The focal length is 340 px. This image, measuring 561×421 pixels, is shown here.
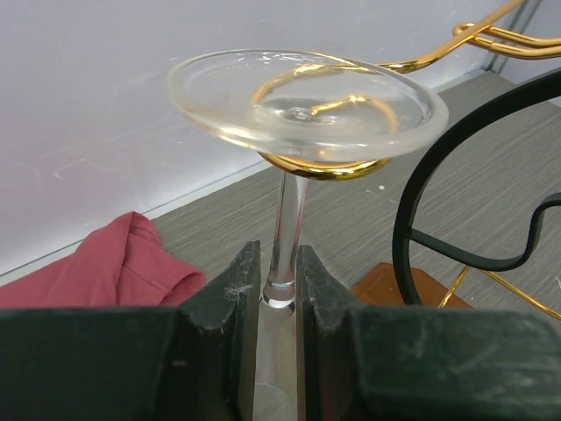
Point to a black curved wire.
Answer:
[411, 194]

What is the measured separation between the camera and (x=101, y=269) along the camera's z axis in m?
0.312

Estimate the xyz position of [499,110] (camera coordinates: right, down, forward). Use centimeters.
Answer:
(10.1, -4.7, 15.7)

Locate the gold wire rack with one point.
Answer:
(326, 167)

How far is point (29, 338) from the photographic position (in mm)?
33

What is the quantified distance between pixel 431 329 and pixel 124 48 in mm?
323

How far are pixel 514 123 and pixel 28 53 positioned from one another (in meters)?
0.623

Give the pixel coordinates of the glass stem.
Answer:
(290, 219)

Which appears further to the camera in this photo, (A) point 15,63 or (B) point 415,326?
(A) point 15,63

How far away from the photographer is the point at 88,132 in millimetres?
310

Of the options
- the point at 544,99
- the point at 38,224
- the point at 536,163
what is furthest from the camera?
the point at 536,163

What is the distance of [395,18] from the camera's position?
444mm

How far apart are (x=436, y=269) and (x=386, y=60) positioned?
307mm

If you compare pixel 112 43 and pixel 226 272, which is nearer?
pixel 226 272

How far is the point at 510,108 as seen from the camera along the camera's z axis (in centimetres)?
15.4

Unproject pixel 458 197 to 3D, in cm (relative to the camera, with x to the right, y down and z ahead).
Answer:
(22.2, -1.8, 42.9)

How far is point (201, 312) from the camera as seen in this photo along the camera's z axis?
7.5 cm

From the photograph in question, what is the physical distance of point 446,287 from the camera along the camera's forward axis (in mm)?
347

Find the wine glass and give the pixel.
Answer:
[302, 96]

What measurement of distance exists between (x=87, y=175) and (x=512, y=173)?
0.520 m

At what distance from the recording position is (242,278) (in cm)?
10.2
